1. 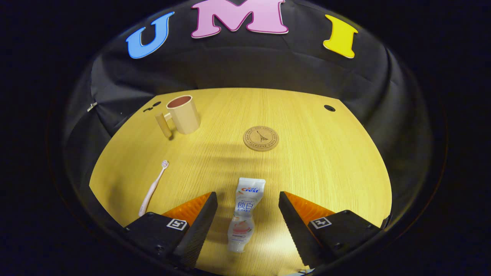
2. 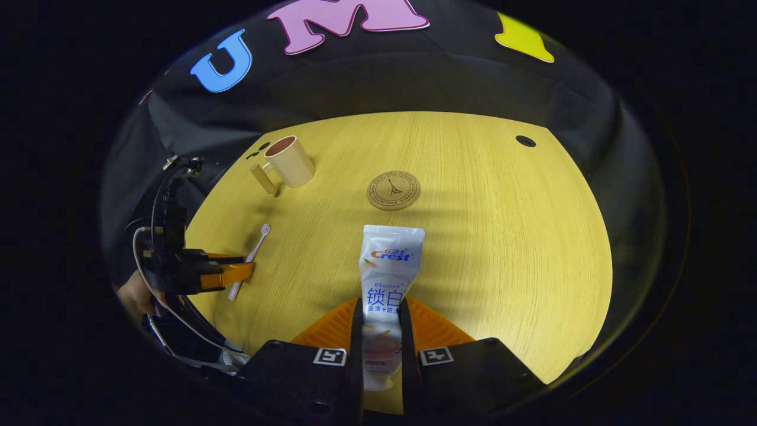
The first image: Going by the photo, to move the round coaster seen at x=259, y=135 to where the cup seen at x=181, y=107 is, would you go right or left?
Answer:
left
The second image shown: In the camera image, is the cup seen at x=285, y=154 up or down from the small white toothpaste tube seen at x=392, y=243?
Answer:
up
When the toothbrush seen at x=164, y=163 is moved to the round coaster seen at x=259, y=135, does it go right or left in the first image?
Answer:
right
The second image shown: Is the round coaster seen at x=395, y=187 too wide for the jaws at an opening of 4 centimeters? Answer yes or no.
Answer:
yes
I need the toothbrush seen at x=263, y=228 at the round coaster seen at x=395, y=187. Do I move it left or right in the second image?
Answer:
right
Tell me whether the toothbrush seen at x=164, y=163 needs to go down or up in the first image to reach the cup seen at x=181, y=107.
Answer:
up
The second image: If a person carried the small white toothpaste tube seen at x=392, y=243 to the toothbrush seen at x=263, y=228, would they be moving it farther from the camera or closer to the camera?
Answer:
farther
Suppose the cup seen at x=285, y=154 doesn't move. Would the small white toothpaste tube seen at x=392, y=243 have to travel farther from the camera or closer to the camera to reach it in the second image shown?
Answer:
farther
